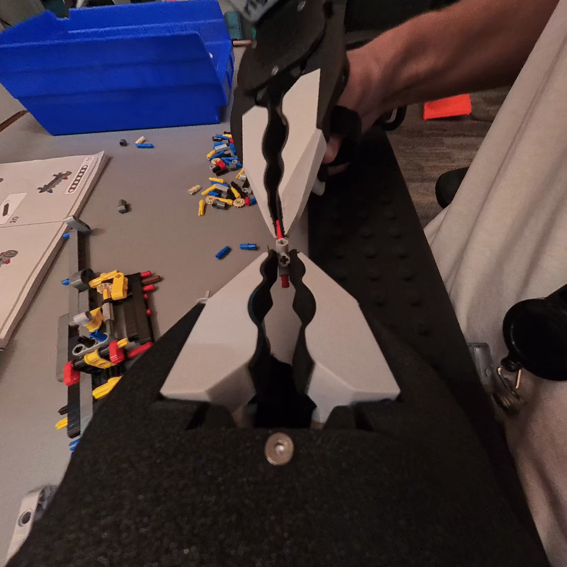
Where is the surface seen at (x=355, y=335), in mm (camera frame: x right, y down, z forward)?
(25, 18, 82)

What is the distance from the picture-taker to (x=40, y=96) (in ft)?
1.06

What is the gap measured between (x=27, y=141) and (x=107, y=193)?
0.23 meters

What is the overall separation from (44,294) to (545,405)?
1.141 feet

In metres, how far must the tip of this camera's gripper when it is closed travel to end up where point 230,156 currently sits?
0.23

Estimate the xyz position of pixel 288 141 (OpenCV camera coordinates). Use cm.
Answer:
(0.3, -8.9, 14.8)

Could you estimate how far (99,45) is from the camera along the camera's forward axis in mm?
282

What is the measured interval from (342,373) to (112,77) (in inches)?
17.68

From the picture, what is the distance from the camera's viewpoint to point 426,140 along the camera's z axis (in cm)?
160.5

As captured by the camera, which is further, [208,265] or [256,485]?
[208,265]

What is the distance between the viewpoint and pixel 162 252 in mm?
231

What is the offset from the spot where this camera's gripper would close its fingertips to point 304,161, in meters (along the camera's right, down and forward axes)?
(0.013, -0.059, -0.010)

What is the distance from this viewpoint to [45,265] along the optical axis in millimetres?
221

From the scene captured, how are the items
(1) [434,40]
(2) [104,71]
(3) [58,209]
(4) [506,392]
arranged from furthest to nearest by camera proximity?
(2) [104,71] > (3) [58,209] > (1) [434,40] > (4) [506,392]

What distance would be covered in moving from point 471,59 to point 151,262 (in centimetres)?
35.7

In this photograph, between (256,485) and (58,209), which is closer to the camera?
(256,485)

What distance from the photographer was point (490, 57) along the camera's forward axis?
223 millimetres

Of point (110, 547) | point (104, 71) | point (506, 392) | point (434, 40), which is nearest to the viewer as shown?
point (110, 547)

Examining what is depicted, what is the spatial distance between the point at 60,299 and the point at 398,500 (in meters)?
0.27

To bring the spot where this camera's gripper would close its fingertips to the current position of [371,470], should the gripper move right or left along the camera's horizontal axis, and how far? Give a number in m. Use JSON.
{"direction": "right", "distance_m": 0.017}

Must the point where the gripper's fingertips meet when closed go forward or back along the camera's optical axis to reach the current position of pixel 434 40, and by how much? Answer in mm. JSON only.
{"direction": "forward", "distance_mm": 61}

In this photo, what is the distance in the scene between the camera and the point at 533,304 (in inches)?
4.31

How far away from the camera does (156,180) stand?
29.5 cm

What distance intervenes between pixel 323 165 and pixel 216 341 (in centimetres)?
15.5

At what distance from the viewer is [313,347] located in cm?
7.7

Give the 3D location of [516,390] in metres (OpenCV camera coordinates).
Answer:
(0.117, 0.054, 0.120)
